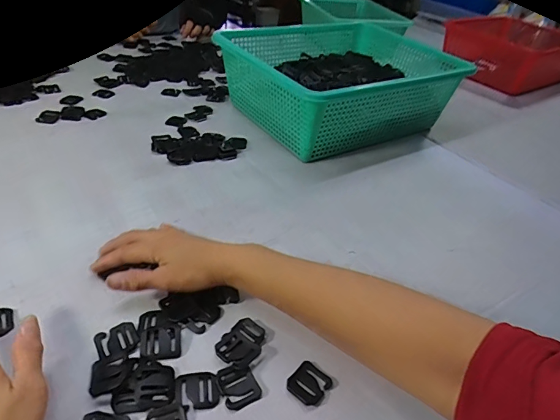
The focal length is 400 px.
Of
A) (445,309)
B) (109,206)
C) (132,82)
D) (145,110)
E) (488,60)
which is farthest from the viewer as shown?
(488,60)

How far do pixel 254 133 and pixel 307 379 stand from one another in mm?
448

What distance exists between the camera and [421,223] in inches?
21.11

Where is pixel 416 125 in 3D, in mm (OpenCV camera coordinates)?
(245, -152, 717)

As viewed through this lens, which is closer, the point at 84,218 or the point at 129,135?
the point at 84,218

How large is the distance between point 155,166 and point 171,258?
0.24 m

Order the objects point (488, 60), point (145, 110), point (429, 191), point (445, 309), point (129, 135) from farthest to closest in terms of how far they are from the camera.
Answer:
point (488, 60) > point (145, 110) > point (129, 135) > point (429, 191) > point (445, 309)

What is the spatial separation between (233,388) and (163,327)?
0.09 metres

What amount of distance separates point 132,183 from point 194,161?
9.8 centimetres

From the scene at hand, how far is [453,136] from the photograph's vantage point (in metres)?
1.07

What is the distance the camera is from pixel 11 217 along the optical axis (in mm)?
468

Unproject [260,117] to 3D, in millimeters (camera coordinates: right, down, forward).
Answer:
(-34, -159, 685)

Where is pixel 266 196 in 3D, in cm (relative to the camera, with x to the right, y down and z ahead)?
(-1.8, -1.8, 54.7)

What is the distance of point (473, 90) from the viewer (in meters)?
0.99

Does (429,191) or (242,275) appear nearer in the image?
(242,275)

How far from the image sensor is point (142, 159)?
23.15 inches

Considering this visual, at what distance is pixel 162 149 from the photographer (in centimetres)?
61.0

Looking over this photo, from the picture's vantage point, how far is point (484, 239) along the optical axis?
20.27 inches

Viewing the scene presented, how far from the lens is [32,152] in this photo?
574mm

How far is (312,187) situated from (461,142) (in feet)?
2.14

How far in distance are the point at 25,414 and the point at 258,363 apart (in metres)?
0.17

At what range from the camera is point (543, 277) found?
469 millimetres

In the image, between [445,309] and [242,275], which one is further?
[242,275]
